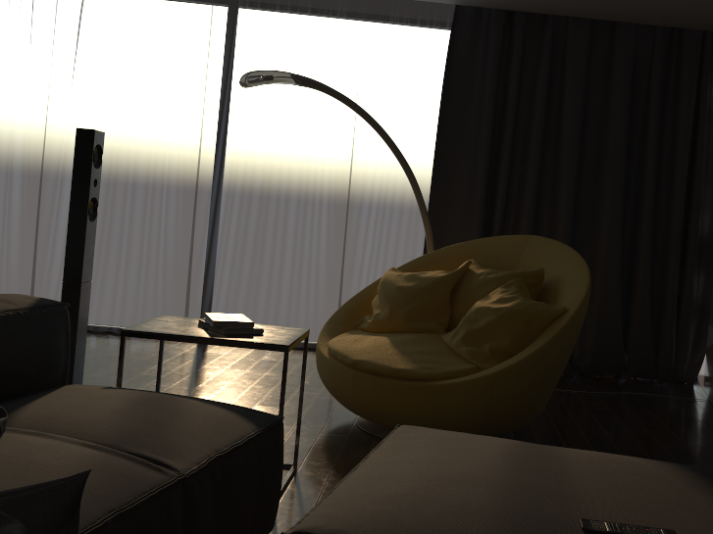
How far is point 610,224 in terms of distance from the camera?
5917mm

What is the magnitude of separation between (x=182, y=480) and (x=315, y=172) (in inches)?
171

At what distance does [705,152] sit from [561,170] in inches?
40.5

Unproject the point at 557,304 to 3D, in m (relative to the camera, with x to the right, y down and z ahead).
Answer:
(0.96, 0.18, 4.07)

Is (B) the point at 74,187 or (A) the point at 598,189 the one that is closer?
(B) the point at 74,187

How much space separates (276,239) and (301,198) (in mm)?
354

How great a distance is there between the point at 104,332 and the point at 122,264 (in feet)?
1.70

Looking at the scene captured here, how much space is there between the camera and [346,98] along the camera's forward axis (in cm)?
493

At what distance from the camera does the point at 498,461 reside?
2.25 metres

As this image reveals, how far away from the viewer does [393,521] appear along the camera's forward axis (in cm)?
188

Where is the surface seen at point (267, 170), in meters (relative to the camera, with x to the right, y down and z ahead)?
(-0.65, -0.70, 6.32)

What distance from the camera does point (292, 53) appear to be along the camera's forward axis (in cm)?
628

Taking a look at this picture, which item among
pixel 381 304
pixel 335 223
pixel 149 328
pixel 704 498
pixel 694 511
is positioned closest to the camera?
pixel 694 511

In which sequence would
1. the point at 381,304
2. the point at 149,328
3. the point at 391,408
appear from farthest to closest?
1. the point at 381,304
2. the point at 391,408
3. the point at 149,328

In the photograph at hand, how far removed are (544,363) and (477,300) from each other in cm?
71

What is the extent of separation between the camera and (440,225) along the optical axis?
5968 millimetres

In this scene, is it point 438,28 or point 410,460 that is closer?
point 410,460

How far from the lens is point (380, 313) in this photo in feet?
14.9

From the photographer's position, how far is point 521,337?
387 centimetres

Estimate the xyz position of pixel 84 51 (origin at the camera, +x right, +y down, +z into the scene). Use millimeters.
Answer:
(-1931, -1542, 6235)

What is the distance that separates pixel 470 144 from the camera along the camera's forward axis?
5938 millimetres

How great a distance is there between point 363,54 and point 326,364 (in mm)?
2821
